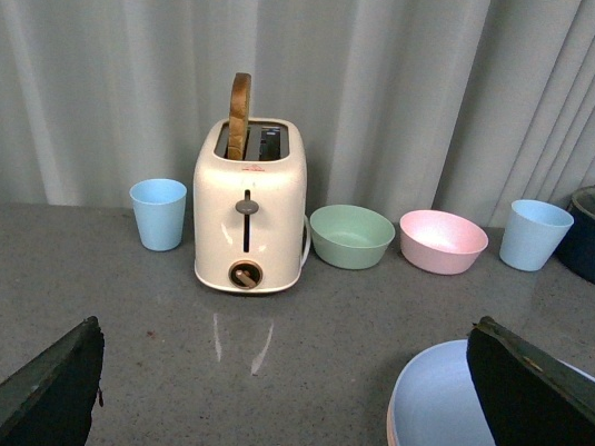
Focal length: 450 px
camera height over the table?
Approx. 35.1 cm
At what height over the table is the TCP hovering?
Approx. 28.1 cm
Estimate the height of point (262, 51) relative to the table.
Approx. 25.9 cm
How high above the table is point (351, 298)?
Approx. 0.0 cm
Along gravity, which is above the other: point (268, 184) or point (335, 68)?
Point (335, 68)
